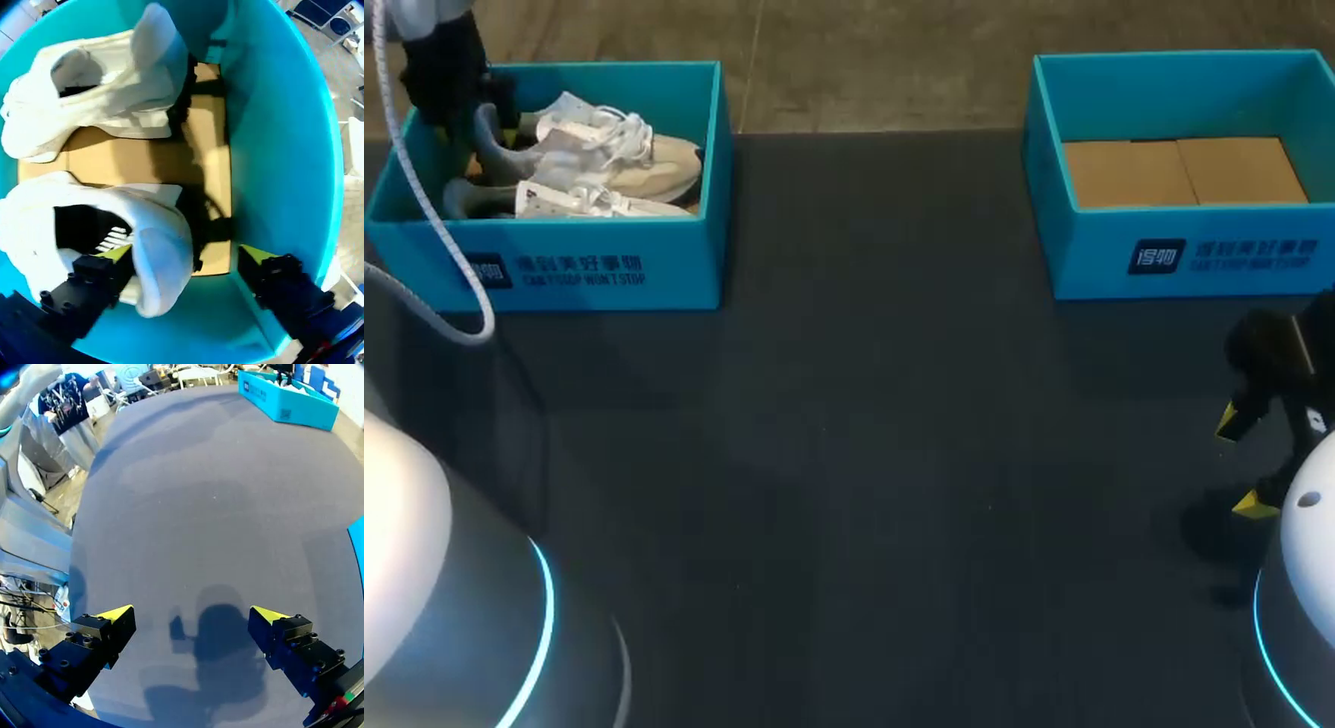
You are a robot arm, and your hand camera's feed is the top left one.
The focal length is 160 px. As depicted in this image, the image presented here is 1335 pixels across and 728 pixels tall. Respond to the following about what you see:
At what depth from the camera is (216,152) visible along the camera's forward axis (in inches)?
6.86

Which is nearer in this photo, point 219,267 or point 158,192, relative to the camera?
point 158,192

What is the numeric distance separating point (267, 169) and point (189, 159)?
9.5 centimetres

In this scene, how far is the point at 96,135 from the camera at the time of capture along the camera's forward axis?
0.175m

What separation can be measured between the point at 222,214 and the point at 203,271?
7.6 cm

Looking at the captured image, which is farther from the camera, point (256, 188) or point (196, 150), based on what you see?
point (196, 150)

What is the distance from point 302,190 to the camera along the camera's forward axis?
0.199 feet

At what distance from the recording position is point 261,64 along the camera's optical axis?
0.252 ft

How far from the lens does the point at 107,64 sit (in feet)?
0.396

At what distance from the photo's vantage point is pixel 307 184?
5.7 centimetres

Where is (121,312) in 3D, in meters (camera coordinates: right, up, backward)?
(-0.060, -0.125, -0.108)

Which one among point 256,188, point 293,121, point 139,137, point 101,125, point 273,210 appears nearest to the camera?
point 293,121

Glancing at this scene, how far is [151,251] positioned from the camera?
0.234 ft

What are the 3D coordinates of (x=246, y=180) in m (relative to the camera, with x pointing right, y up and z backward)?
(0.056, 0.001, -0.131)

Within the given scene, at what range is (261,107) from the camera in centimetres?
9.4

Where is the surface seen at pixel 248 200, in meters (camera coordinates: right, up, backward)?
(0.057, -0.016, -0.128)

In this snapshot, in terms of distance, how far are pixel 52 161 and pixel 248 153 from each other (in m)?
0.249

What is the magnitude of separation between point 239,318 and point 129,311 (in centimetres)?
10.4

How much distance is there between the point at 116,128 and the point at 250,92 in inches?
5.16

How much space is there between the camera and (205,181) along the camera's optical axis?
175 mm

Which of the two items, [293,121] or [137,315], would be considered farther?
[137,315]

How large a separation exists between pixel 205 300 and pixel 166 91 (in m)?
0.195

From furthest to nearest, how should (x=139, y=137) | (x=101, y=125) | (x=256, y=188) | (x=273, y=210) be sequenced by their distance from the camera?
(x=139, y=137)
(x=101, y=125)
(x=256, y=188)
(x=273, y=210)
